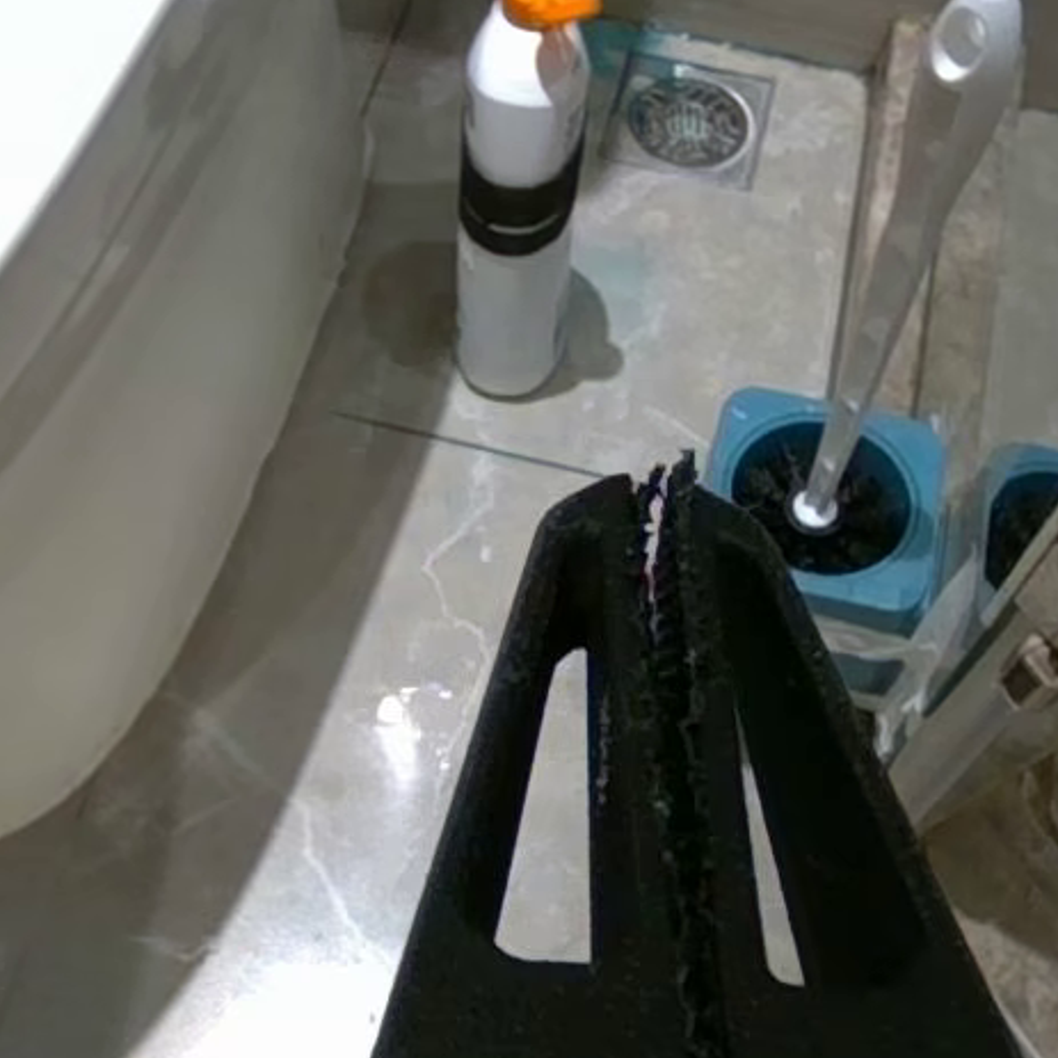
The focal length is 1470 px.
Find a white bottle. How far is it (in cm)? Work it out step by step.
Pixel: (529, 69)
Edges: (461, 169), (577, 182)
Span in pixels = sqrt((577 - 461)^2 + (182 - 169)^2) = 117 px
Real span ≈ 5.7 cm
Distance = focal length * real span / span in pixels = 1470 * 5.7 / 117 = 71.6 cm
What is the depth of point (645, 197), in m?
0.921
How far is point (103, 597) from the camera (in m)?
0.687
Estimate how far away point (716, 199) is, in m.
0.923
